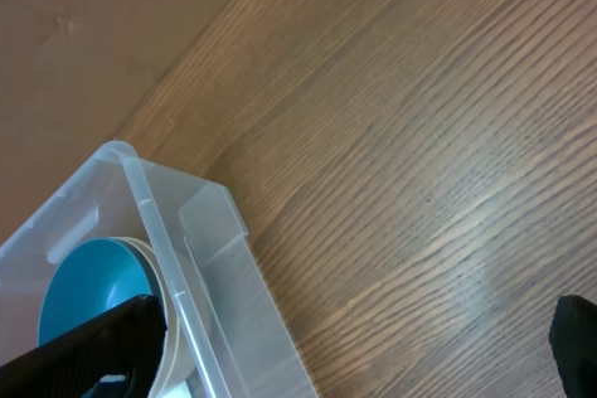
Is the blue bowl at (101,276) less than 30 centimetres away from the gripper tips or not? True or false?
False.
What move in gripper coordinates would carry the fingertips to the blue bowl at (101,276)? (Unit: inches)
Left by 10.6 inches, down by 8.3 inches, forward by 10.7 inches.
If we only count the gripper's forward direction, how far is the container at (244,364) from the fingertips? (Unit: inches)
8.7 inches.
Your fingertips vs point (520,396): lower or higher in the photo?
Higher.
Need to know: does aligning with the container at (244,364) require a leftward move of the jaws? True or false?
True.
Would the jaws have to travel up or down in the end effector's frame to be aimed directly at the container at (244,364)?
Down.
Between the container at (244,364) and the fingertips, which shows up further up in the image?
The fingertips.
